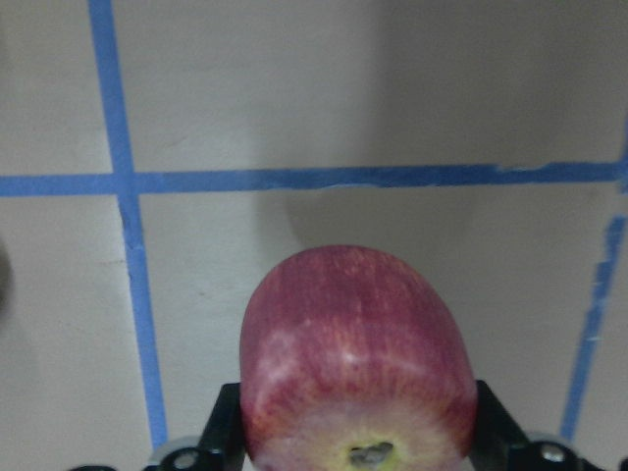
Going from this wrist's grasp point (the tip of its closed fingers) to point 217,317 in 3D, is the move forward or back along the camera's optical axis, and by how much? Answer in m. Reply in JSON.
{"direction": "forward", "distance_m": 0.055}

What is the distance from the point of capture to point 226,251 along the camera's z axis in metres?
0.20

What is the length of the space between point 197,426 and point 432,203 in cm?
16.5

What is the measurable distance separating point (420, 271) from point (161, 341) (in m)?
0.13

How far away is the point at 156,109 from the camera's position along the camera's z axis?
187mm

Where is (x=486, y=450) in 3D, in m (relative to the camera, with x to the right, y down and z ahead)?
(0.041, 0.052, 0.110)

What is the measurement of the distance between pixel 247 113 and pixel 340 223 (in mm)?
62

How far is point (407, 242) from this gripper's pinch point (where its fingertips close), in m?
0.08

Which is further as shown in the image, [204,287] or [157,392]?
[157,392]

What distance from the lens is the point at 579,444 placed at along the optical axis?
244 millimetres

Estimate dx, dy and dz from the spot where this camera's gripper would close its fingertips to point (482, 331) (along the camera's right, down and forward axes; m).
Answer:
(0.068, -0.012, 0.061)

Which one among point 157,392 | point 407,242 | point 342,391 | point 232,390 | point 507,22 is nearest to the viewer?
point 342,391

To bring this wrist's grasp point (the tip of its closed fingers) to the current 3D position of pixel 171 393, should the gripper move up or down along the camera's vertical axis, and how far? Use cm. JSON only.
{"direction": "down", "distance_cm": 2.2}

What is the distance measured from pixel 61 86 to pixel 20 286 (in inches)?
3.71

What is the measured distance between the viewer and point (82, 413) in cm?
23.4

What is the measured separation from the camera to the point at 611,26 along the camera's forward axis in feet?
0.58

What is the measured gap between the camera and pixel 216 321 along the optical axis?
216mm

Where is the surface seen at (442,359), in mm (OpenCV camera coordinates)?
(32, 31, 116)

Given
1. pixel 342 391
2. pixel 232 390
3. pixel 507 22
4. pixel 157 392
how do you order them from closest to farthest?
pixel 342 391 < pixel 232 390 < pixel 507 22 < pixel 157 392

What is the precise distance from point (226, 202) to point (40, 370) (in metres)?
0.13

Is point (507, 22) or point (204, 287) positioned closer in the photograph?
point (507, 22)

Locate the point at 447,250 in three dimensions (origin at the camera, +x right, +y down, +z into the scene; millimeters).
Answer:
(60, 6, 207)

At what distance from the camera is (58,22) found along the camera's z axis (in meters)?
0.17

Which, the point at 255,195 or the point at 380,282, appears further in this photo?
the point at 255,195

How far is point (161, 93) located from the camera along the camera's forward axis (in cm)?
18.5

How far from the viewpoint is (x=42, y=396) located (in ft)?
0.76
